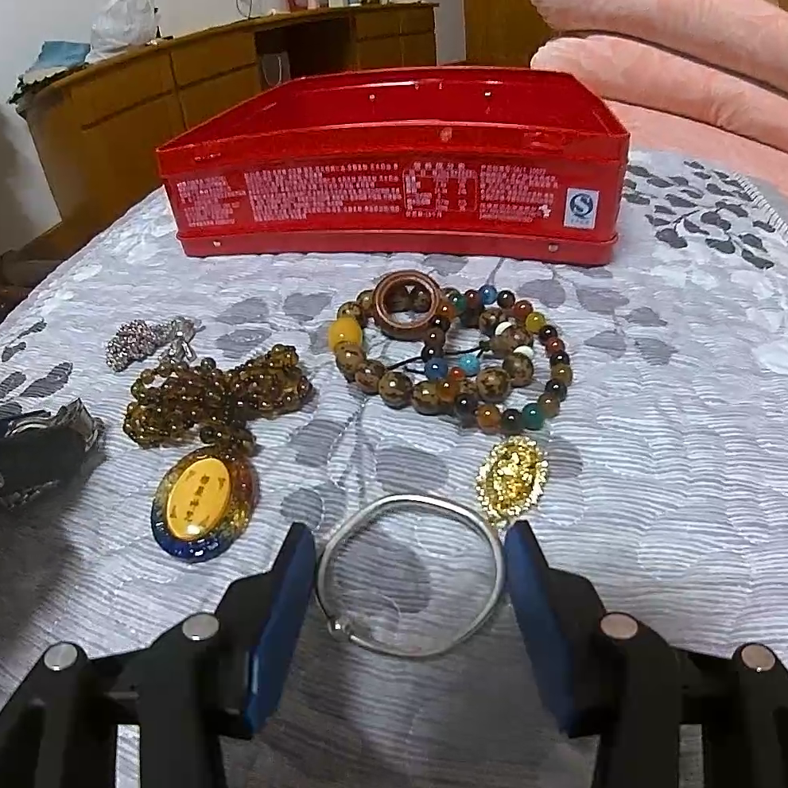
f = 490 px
the small gold pendant at (513, 480) range from camera: 14 cm.
proximity winner the yellow oval pendant at (203, 504) vs the open red tin: The yellow oval pendant.
